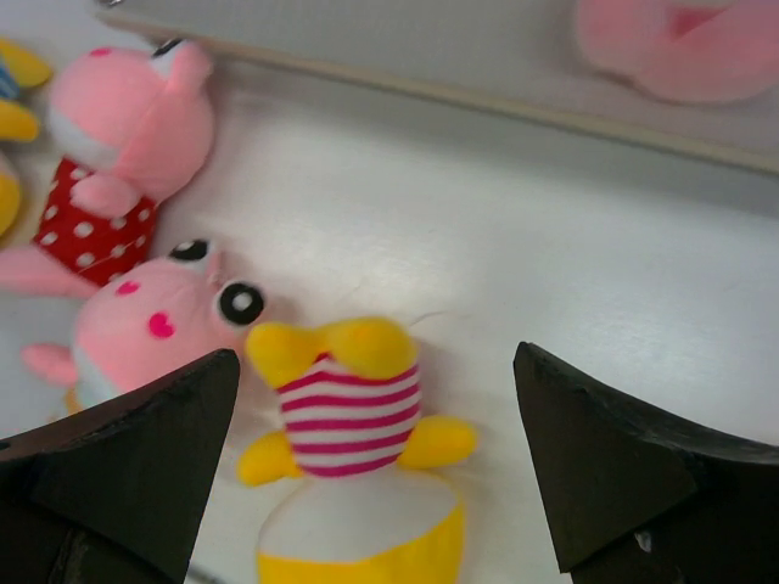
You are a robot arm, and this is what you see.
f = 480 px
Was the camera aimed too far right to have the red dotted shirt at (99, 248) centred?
yes
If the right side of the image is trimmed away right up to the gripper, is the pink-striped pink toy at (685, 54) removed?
yes
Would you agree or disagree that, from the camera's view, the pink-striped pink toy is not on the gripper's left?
agree
